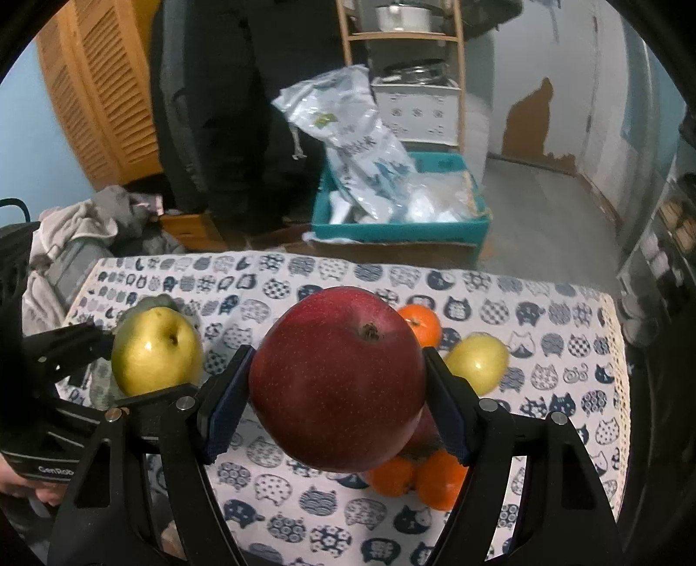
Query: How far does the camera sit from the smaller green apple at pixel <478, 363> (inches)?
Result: 9.4 inches.
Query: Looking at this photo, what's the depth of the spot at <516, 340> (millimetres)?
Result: 289 millimetres.
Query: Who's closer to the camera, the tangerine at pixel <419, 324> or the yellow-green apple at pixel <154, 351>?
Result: The yellow-green apple.
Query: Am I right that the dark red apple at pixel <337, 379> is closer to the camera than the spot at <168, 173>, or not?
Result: Yes.
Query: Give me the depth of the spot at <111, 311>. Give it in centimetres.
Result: 45.4 centimetres.
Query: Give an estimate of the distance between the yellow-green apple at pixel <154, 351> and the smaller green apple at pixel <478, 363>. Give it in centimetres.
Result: 27.5 centimetres.
